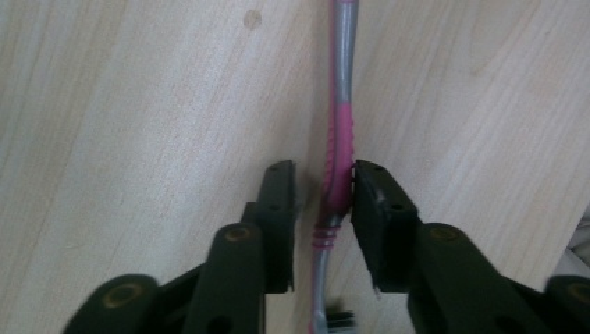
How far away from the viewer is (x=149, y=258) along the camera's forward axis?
0.110 m

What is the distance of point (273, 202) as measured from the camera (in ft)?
0.244

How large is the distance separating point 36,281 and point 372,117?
13.4 centimetres

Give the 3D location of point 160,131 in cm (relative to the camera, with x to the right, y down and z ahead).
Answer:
(-4.7, -1.2, 10.4)

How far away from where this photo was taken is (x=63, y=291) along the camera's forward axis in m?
0.108

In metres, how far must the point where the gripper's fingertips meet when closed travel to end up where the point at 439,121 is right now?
0.052

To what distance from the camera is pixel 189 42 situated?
102mm

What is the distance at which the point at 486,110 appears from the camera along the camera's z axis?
0.380 ft

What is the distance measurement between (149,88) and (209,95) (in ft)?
0.065

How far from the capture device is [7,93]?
0.097 m

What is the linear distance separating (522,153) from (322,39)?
91mm

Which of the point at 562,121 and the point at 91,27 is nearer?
the point at 91,27

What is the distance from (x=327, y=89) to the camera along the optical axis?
10.9 centimetres

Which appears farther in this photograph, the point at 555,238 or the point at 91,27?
the point at 555,238

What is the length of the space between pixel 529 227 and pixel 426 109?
0.067 meters

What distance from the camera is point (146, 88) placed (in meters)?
0.102

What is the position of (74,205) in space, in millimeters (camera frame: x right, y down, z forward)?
(-77, 13, 105)

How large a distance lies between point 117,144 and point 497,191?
0.145 metres

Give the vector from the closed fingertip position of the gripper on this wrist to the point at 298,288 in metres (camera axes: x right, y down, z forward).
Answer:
(-0.008, 0.039, 0.002)

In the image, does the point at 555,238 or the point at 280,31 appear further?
the point at 555,238

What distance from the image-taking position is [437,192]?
118 millimetres

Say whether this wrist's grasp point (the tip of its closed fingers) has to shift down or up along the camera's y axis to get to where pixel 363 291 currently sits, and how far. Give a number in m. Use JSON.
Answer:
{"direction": "down", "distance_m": 0.043}

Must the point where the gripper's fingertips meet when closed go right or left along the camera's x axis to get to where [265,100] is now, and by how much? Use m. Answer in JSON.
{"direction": "left", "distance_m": 0.020}

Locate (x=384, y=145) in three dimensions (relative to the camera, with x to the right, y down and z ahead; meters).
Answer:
(0.034, -0.008, 0.114)

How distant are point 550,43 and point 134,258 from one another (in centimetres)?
17.6
